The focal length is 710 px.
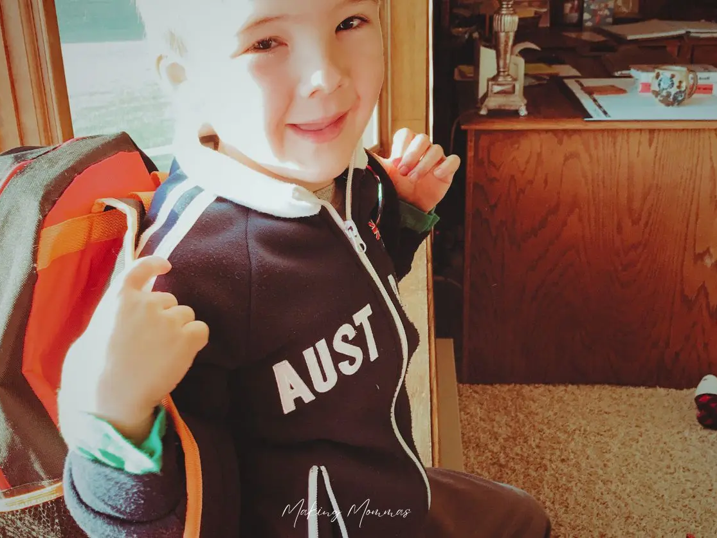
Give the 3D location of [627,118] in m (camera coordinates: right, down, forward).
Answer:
(0.59, -0.33, 1.57)

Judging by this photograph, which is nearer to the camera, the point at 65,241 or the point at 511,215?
the point at 65,241

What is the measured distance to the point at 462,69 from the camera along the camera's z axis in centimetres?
228

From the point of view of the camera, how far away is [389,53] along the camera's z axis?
151cm

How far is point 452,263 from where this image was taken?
243 cm

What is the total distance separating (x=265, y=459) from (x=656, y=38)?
2256 millimetres

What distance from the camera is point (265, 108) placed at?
59 cm

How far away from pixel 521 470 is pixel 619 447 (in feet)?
0.82

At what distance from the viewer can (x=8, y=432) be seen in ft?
1.84

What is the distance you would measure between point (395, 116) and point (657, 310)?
31.2 inches

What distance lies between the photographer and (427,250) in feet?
5.58

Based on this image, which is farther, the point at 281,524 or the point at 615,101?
the point at 615,101

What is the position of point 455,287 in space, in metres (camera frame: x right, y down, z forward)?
(0.32, 0.06, 2.34)

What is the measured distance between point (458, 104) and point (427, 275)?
0.55 meters

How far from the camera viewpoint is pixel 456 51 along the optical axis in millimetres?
2597

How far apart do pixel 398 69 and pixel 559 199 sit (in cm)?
48

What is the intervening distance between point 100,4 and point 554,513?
4.02 feet

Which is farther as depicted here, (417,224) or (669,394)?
(669,394)

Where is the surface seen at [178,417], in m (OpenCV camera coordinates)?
(-0.14, 0.11, 0.53)

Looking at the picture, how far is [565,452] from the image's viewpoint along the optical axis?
62.8 inches

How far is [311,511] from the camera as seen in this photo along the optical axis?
2.14 feet

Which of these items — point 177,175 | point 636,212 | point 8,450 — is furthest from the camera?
point 636,212

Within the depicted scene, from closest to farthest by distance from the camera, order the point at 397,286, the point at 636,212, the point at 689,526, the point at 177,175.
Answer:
the point at 177,175
the point at 397,286
the point at 689,526
the point at 636,212
